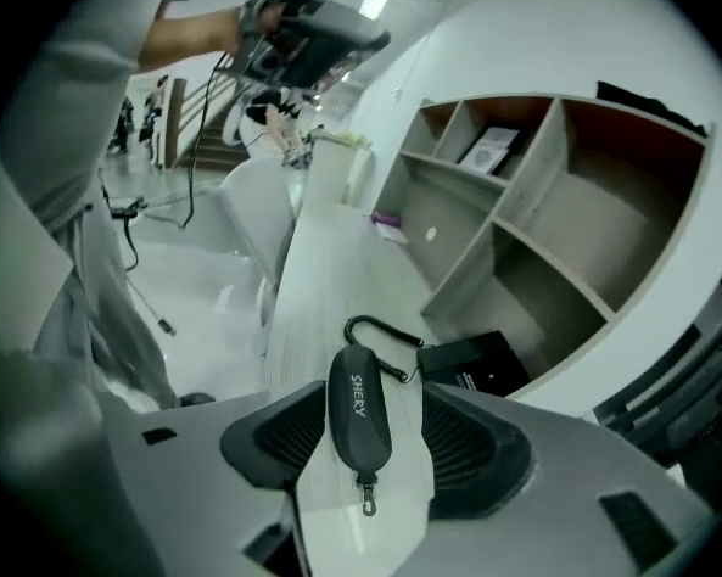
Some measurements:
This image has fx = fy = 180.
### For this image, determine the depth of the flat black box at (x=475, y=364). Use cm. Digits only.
28.0

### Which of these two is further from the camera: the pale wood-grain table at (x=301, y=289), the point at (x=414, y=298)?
point at (x=414, y=298)

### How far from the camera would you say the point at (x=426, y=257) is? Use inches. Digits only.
25.6

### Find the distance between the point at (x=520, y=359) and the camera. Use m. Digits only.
0.283

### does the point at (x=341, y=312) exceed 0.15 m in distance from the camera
Yes.

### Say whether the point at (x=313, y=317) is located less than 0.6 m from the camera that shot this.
Yes.

